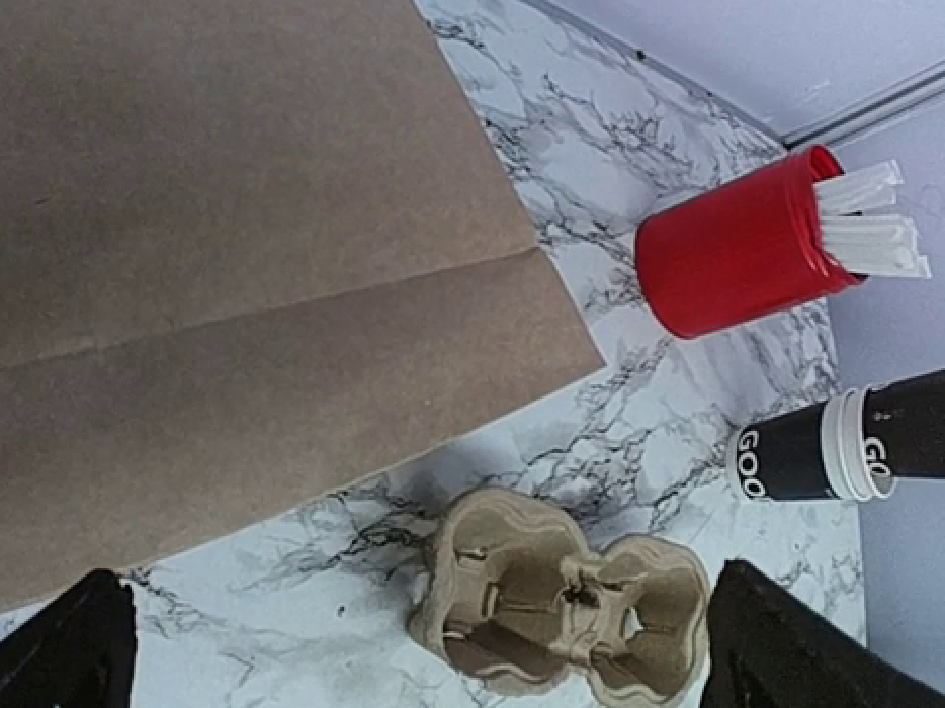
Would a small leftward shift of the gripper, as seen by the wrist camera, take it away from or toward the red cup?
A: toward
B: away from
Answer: B
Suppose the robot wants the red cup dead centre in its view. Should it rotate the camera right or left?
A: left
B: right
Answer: B
